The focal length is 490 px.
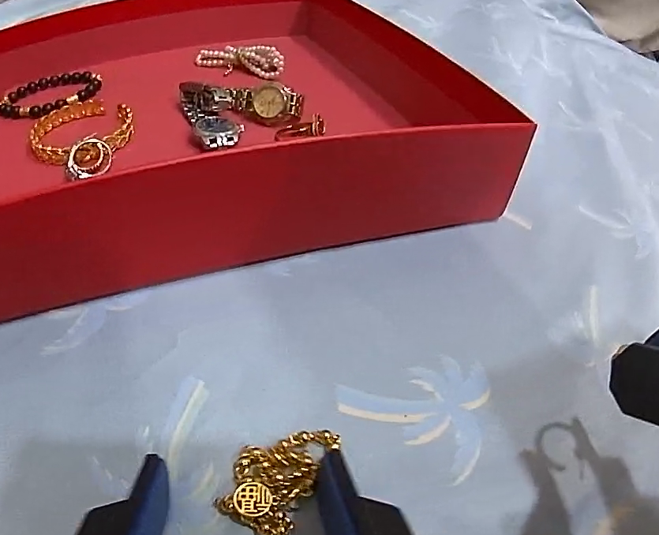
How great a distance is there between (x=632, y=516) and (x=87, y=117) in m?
0.316

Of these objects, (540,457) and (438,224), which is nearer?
(540,457)

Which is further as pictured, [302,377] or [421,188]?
[421,188]

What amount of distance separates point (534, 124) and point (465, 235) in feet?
0.187

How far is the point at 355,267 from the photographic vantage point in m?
0.181

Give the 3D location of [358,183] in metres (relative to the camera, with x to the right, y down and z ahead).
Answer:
(0.011, -0.029, 0.167)

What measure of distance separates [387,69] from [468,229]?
12.1 cm

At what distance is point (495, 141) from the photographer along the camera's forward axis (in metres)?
0.178

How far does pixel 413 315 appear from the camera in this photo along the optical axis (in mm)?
168

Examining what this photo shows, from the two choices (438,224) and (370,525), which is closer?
(370,525)

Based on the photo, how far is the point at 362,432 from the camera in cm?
13.4

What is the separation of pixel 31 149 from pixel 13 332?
0.128 m

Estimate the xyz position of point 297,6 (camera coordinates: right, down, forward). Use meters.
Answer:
(-0.016, -0.203, 0.338)

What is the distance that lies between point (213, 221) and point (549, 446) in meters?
0.130

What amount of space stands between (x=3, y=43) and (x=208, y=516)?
33.1 centimetres

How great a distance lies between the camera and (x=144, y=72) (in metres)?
0.292

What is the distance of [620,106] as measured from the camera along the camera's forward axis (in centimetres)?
38.0

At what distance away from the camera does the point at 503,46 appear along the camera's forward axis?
0.363m

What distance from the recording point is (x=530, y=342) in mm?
166

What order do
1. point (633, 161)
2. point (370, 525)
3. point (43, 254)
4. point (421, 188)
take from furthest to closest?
point (633, 161), point (421, 188), point (43, 254), point (370, 525)

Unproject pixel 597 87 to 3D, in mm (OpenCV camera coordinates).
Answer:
(265, -181, 398)

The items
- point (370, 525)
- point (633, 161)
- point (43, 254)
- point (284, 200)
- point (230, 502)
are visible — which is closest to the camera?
point (370, 525)

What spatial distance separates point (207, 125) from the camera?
0.228 meters
